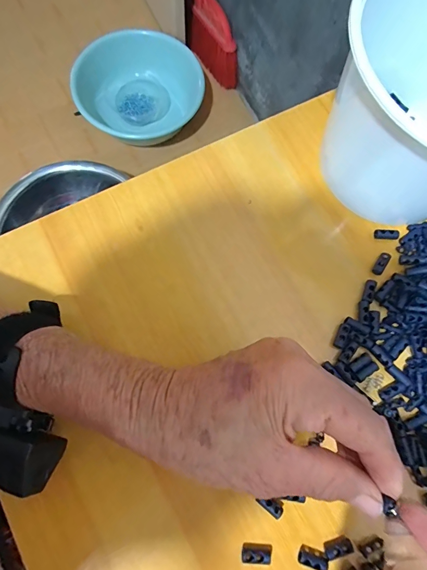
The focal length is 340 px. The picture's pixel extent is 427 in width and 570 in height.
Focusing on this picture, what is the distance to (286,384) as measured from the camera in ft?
0.485

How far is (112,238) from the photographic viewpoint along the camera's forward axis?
0.886ft

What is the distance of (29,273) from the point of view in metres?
0.258

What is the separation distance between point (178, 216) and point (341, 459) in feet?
0.662

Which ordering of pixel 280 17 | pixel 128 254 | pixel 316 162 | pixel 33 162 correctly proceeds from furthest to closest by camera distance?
pixel 33 162 > pixel 280 17 > pixel 316 162 > pixel 128 254

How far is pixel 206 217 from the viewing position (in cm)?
27.8

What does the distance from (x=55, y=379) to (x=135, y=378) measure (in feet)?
0.129

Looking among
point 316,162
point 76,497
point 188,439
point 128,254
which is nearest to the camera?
point 188,439

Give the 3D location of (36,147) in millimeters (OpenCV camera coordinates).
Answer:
(-433, -336, 832)

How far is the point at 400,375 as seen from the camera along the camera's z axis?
0.825 feet

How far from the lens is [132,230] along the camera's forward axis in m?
0.273

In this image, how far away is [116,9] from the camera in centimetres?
101.8

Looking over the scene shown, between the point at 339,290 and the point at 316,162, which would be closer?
the point at 339,290

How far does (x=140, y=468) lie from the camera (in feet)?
0.756

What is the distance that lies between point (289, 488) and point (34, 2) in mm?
1267

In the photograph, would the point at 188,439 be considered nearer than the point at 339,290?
Yes

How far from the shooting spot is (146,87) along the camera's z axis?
0.864 meters

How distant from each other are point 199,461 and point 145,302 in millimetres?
133

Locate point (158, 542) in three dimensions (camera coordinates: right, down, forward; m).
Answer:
(-0.036, 0.167, 0.222)

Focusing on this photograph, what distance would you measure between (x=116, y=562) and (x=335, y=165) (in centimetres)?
32.1

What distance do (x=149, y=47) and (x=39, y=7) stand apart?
0.421m

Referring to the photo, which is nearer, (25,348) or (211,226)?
(25,348)

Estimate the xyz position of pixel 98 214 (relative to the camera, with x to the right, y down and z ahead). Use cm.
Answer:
(-9.3, -5.7, 27.6)
